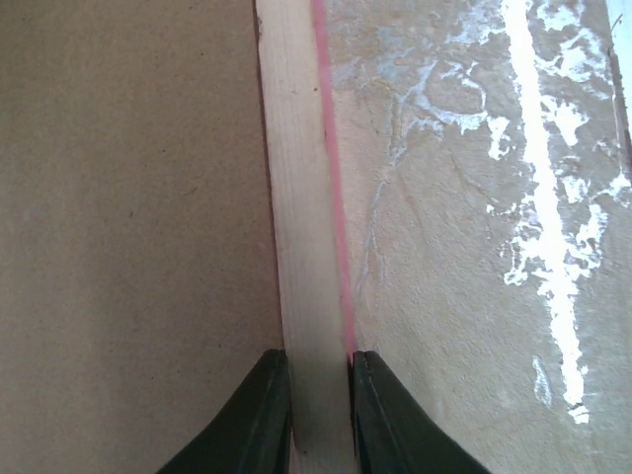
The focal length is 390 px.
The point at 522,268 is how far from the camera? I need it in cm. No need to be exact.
The depth of the point at 522,268 is 10 centimeters.

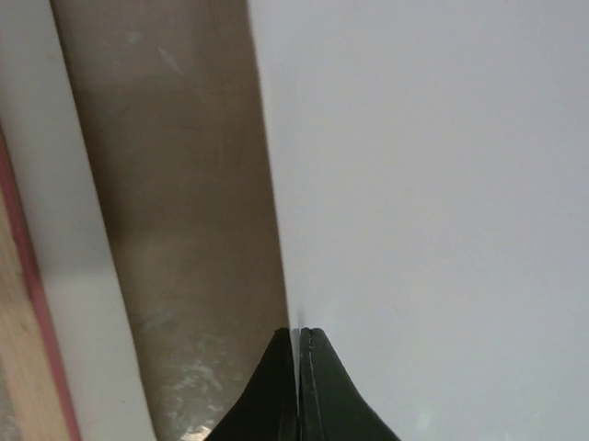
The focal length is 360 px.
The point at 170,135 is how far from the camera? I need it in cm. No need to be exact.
The depth of the point at 170,135 is 15 centimeters.

